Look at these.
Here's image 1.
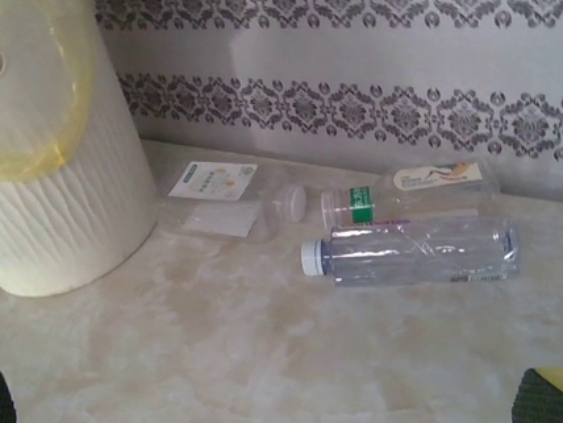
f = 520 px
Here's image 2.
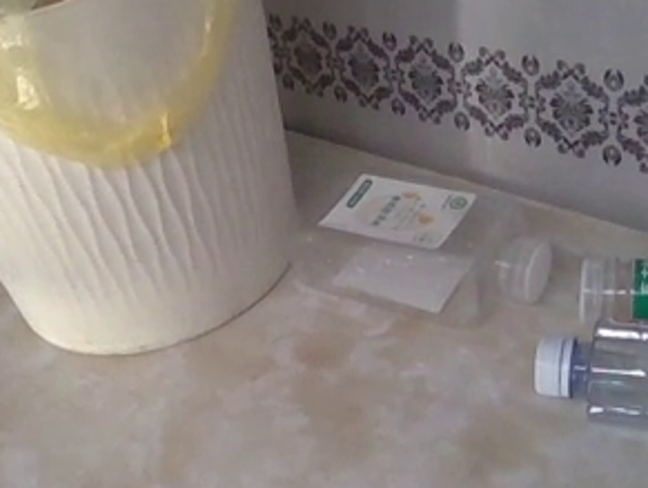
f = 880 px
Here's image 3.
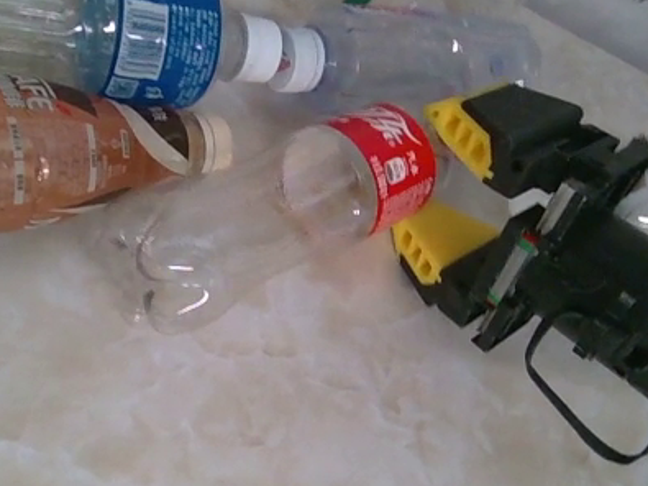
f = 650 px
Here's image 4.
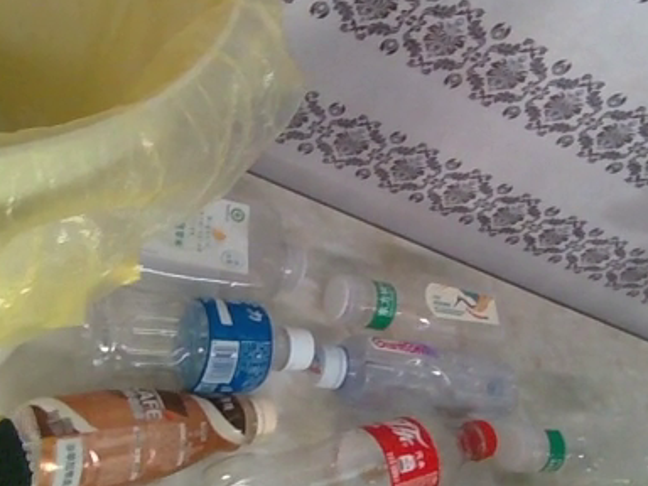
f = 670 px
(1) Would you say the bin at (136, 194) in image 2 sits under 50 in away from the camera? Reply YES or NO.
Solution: YES
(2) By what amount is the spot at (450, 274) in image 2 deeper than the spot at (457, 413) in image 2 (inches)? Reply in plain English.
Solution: Relative to the spot at (457, 413) in image 2, the spot at (450, 274) in image 2 is further back by 3.7 in.
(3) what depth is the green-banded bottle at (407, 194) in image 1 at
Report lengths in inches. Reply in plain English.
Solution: Measured from the camera, the green-banded bottle at (407, 194) in image 1 is 18.9 in away.
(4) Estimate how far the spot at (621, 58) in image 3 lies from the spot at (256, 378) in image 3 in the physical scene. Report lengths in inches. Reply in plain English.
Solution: Going straight from the spot at (256, 378) in image 3 to the spot at (621, 58) in image 3 covers 19.4 in.
